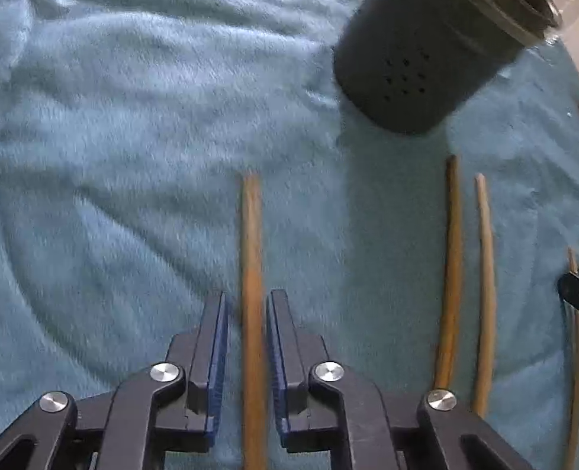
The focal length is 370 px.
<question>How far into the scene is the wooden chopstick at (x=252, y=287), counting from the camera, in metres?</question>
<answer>0.136m</answer>
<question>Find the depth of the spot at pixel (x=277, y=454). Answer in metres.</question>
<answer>0.121m</answer>
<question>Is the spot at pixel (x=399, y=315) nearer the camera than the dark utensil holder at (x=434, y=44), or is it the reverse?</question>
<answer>the dark utensil holder at (x=434, y=44)</answer>
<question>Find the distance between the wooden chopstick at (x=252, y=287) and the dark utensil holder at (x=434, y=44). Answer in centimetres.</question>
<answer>12.2cm</answer>
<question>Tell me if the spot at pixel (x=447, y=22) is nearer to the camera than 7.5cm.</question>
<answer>no</answer>
